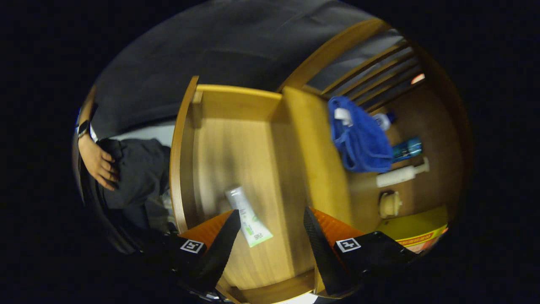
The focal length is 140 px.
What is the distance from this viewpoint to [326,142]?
10.47 inches

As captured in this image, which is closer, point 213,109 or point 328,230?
point 328,230

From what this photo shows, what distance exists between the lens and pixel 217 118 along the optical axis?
0.299 m

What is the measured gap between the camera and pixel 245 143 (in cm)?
30.9

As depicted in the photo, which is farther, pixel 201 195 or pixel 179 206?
pixel 201 195

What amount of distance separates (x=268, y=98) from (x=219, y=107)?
109 millimetres

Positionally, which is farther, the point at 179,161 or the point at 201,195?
the point at 201,195

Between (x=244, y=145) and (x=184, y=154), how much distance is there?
14.4 centimetres

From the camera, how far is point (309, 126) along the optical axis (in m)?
0.260

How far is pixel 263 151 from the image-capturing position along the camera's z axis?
0.318m

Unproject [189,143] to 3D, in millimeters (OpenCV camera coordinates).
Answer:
(-153, -29, 218)

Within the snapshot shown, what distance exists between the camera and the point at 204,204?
23.0 centimetres

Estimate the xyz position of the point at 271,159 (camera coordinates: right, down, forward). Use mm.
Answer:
(-4, 6, 318)

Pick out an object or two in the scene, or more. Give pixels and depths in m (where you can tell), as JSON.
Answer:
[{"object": "countertop", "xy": [426, 127]}, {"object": "yellow packet", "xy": [417, 230]}, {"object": "wooden drawer", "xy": [236, 147], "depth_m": 0.297}, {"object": "wristwatch", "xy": [83, 128]}, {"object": "white pump bottle", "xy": [401, 175]}, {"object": "blue cloth", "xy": [359, 134], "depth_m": 0.245}]

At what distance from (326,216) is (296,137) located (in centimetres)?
16.2

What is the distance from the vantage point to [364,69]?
18.6 cm

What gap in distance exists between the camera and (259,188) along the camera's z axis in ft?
0.939

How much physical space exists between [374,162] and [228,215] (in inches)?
11.70
